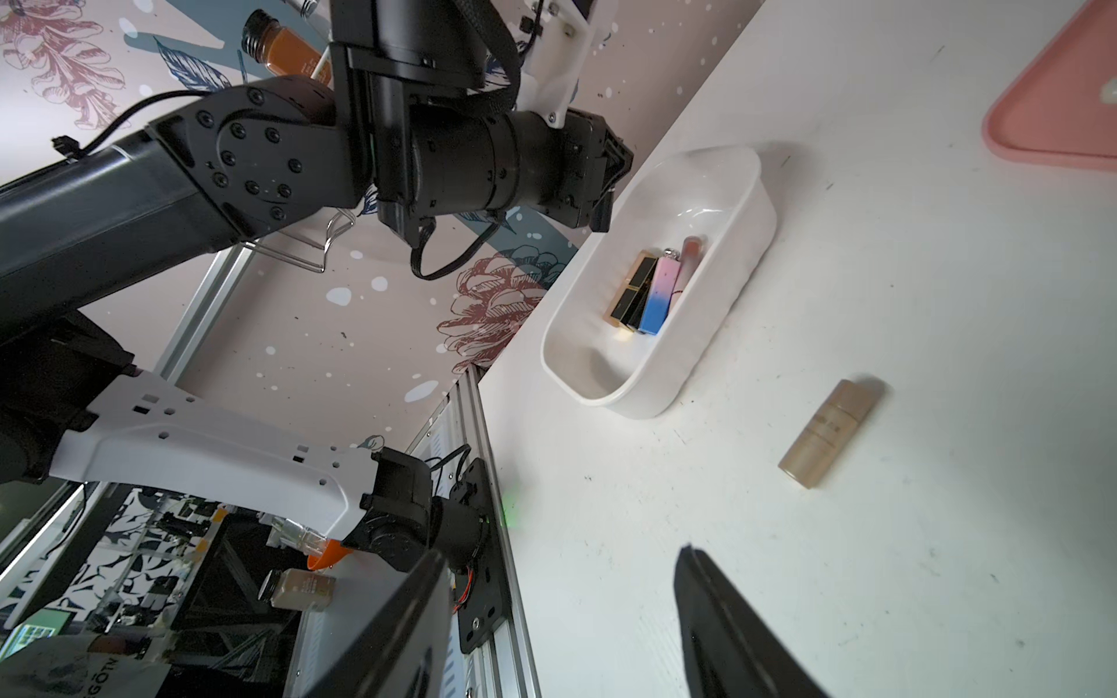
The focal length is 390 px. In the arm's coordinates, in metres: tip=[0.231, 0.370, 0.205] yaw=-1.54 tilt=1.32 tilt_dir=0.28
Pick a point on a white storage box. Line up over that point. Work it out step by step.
White storage box: at (700, 195)
Where the gripper would land: (830, 663)
Error right in the picture ≈ 0.038 m, after correcting for the viewing angle (in raw pixels, the point is left of the landing spot)
Error up in the picture ≈ 0.363 m
Picture right, in the arm's axes = (cos(yaw), sin(yaw)) = (cos(-1.54), sin(-1.54)) = (0.031, -1.000)
Picture up, in the arm's axes = (-sin(yaw), cos(yaw)) = (1.000, 0.031)
Move = error right × picture right + error up × picture up = 0.038 × (0.031, -1.000) + 0.363 × (1.000, 0.031) = (0.364, -0.027) m
Target = tip + move = (0.231, 0.370) + (0.364, -0.027) = (0.595, 0.343) m
Length of the move = √(0.364² + (-0.027)²) = 0.365 m
Lined up before the move (within 0.02 m)? 0.365 ≥ 0.02, so no
